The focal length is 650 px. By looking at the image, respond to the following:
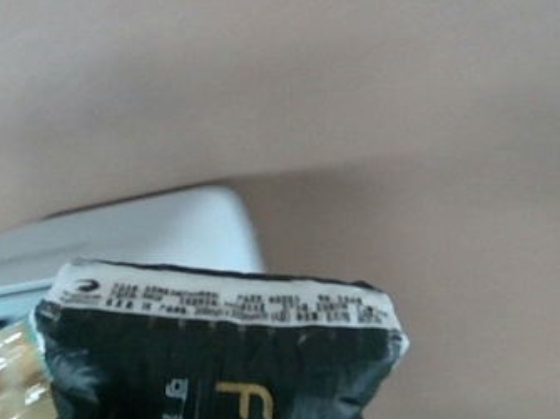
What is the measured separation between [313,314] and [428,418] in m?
0.270

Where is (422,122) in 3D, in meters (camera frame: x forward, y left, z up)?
(0.302, -0.066, 0.041)

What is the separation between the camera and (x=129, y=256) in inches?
9.52

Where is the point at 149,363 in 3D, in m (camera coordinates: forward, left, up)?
(0.111, 0.022, -0.026)

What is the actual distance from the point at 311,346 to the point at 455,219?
0.220m

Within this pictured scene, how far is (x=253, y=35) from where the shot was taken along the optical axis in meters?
0.302

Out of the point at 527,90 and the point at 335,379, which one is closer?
the point at 335,379

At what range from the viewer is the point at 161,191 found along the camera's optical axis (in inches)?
13.31

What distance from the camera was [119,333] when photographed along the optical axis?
110 millimetres

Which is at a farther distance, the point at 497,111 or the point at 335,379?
the point at 497,111

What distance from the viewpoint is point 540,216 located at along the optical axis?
1.008 feet

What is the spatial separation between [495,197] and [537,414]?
0.397 feet

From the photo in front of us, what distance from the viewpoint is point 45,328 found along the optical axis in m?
0.111

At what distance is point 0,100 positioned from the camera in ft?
1.099

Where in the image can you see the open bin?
(117, 256)

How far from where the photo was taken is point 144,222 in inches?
11.32

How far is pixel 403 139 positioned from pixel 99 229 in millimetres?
147

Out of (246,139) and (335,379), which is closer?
(335,379)
